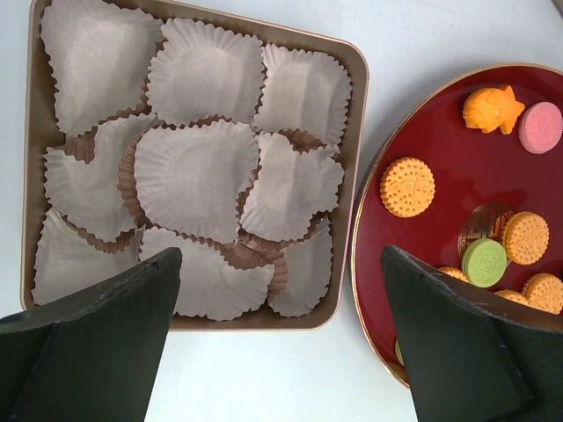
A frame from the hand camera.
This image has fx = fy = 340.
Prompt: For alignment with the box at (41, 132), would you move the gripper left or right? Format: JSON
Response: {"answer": "left"}

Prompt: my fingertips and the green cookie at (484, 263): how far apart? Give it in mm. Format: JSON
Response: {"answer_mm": 242}

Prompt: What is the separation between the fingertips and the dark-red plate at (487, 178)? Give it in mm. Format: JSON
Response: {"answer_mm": 246}

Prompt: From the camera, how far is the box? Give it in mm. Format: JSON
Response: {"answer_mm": 187}

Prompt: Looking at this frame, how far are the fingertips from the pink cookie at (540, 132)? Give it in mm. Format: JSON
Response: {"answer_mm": 295}

